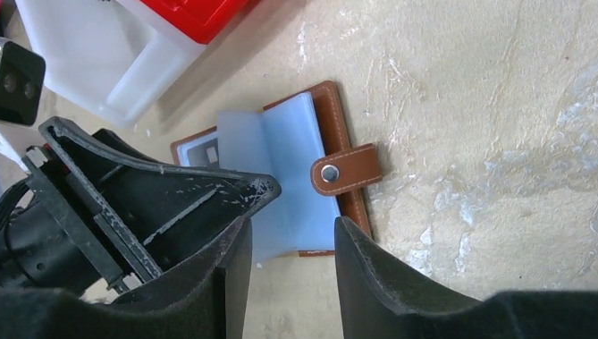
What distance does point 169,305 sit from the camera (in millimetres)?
65

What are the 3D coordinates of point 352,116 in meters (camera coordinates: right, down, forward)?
(0.031, -0.031, 0.228)

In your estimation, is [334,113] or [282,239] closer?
[334,113]

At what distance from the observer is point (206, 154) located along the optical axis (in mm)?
293

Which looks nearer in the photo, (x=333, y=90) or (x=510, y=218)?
(x=510, y=218)

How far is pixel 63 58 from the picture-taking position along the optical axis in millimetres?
300

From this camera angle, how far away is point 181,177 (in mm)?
208

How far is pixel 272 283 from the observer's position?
0.29 m

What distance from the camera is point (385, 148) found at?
21.8cm

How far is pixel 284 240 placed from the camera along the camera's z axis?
0.26 metres

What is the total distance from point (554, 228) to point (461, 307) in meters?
0.14

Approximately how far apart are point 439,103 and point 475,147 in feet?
0.09

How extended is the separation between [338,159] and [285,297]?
4.96 inches

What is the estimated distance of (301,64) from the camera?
0.24m

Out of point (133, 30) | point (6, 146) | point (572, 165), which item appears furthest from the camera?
point (133, 30)

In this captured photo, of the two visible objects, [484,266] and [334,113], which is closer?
[484,266]

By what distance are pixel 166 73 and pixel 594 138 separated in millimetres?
250

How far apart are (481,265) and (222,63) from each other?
215mm

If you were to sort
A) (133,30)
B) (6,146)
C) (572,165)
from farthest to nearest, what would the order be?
(133,30), (6,146), (572,165)

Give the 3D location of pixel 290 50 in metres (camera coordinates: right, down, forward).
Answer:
(-0.005, -0.075, 0.248)

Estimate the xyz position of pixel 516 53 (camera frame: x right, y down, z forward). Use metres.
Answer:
(0.097, -0.052, 0.174)

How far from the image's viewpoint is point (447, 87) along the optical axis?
7.62 inches

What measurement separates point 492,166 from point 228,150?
154 millimetres
